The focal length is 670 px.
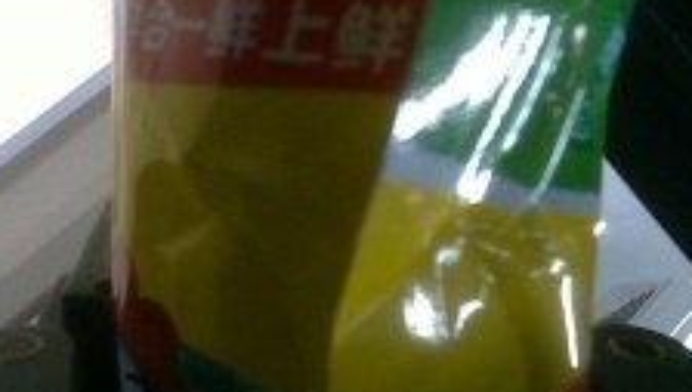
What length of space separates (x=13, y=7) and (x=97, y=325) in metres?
0.382

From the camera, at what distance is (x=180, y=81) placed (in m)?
0.061

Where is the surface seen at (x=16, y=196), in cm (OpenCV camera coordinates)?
(-93.0, 0.0, 177.6)

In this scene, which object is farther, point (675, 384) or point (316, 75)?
point (675, 384)

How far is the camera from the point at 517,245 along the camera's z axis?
6.4cm

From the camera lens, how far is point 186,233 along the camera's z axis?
0.063 m

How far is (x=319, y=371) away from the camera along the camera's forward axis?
2.38 inches

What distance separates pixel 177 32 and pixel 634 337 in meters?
0.062

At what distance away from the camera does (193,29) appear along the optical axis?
60 millimetres

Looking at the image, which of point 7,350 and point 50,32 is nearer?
point 7,350

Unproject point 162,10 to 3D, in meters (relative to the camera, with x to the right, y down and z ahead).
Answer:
(-0.017, -0.018, 0.062)

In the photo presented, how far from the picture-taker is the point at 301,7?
56mm

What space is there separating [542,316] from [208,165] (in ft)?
0.110

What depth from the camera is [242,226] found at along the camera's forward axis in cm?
6.1

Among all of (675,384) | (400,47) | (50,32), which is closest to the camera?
(400,47)

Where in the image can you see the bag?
[344, 131]

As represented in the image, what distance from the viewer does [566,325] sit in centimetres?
6.6
